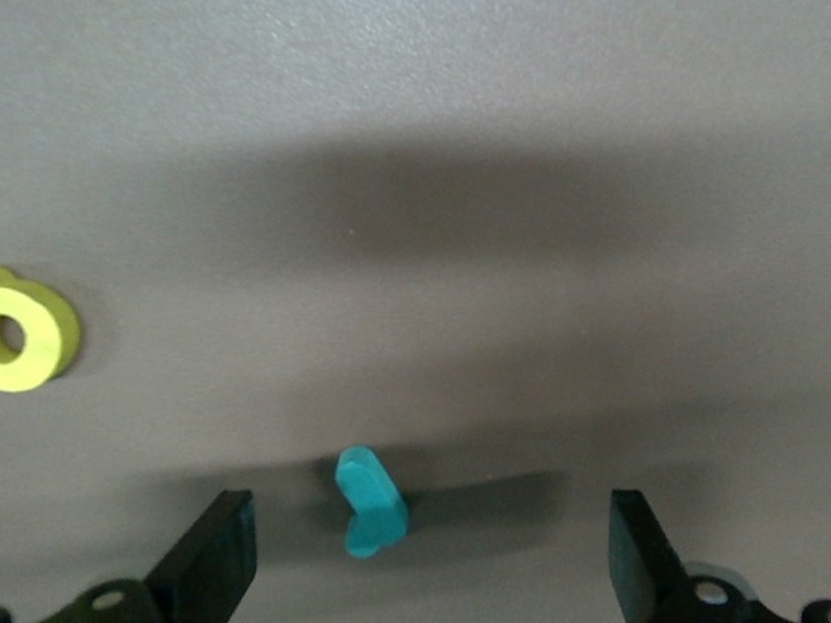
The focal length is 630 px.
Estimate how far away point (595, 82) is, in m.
0.135
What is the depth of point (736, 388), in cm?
15.5
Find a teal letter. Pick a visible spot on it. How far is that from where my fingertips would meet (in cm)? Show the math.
Where the fingertips would meet: at (432, 505), depth ≈ 16.4 cm
Teal letter: at (372, 501), depth ≈ 15.2 cm
Ahead = object depth - fingertip depth = 15.2 - 16.4 = -1.2 cm
Right of the fingertips ≈ -1.4 cm
Down from the fingertips ≈ -0.5 cm
Distance = √(ahead² + right² + down²) = √((-1.2)² + (-1.4)² + (-0.5)²) = 1.9 cm
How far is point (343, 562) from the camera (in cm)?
16.2
